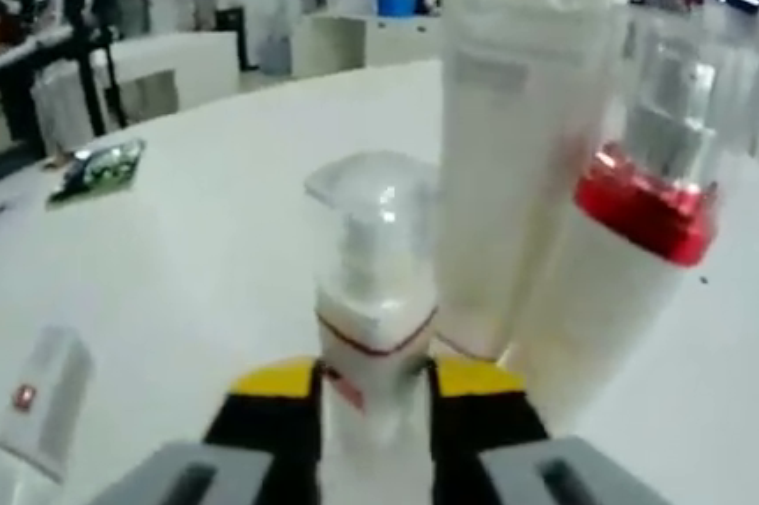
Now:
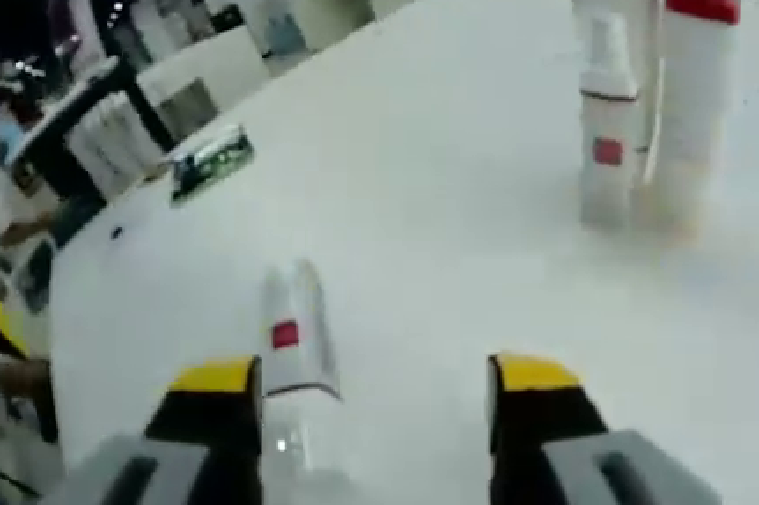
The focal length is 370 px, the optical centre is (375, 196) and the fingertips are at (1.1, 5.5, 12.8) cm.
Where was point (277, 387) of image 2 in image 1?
[7, 444]
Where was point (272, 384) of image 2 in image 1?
[5, 439]
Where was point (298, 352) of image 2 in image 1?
[29, 420]
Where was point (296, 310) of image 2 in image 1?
[44, 378]
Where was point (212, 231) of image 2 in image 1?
[70, 246]
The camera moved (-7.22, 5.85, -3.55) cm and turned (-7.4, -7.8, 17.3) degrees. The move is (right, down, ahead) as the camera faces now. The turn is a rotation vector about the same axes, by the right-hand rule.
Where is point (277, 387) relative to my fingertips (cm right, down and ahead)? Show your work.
Match in image 1: (7, 444)
Lens distortion: too large to triangulate
Estimated depth ≈ 13.8 cm
Right of the camera ≈ -4.2 cm
Down from the camera ≈ 8.2 cm
From the fingertips = (right, down, depth) - fingertips = (-4.2, 8.2, 13.8) - (1.1, 5.5, 12.8) = (-5.3, 2.7, 1.0) cm
Would closing now pinch that exact spot? no
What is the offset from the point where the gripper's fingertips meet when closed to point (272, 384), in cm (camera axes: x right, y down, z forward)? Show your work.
Match in image 1: (5, 439)
Lens distortion: too large to triangulate
Estimated depth ≈ 14.1 cm
Right of the camera ≈ -4.5 cm
Down from the camera ≈ 8.2 cm
From the fingertips = (right, down, depth) - fingertips = (-4.5, 8.2, 14.1) - (1.1, 5.5, 12.8) = (-5.6, 2.7, 1.3) cm
Would closing now pinch that exact spot? no
